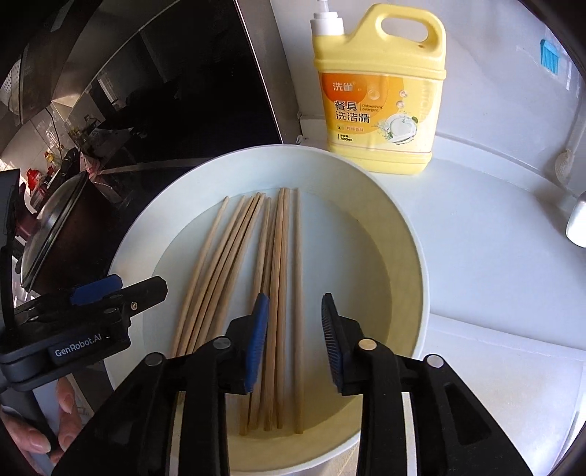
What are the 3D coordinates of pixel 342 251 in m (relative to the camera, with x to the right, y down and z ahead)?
(0.044, 0.001, 0.203)

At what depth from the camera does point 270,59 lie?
0.206 m

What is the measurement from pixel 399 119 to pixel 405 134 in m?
0.020

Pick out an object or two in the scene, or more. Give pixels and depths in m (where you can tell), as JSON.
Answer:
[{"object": "yellow dish-soap jug", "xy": [381, 99], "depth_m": 0.178}, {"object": "white desk", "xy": [494, 264]}]

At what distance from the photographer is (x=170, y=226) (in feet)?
0.810

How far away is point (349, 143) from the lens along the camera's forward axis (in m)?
0.243

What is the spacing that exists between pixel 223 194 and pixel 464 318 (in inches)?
11.75

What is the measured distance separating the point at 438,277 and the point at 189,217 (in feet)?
0.956

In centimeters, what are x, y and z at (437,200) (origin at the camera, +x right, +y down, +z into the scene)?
(17.7, -6.2, 23.5)

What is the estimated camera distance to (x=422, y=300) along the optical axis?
0.373 ft

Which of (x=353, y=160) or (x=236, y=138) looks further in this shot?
(x=236, y=138)

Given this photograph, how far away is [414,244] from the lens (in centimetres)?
13.3

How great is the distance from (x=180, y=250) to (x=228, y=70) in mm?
232

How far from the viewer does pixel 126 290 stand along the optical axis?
0.110 meters

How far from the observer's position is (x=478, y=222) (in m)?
0.207

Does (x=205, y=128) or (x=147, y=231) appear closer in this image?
(x=147, y=231)

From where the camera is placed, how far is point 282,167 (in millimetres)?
230

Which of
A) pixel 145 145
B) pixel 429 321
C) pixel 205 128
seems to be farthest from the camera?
pixel 145 145
